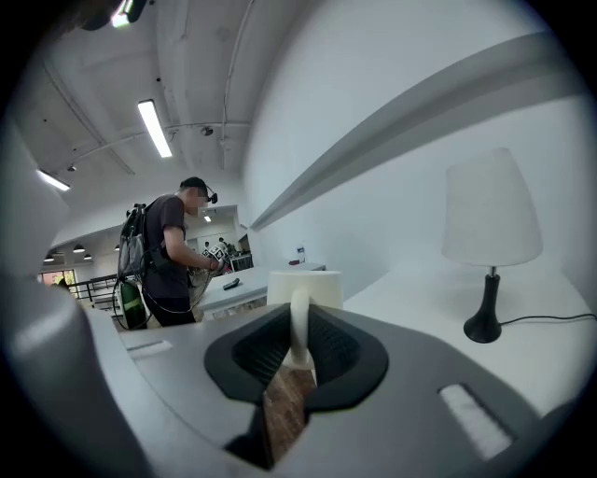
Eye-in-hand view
How far is point (231, 190) from where the picture was taken?
=> ~303.4 centimetres
Which is at less depth: point (427, 255) or point (321, 243)?
=> point (427, 255)
Looking at this photo, is point (261, 183) or point (302, 164) farther from where the picture was taken?
=> point (261, 183)
Is the camera more than 130 centimetres away from point (353, 273)?
=> no
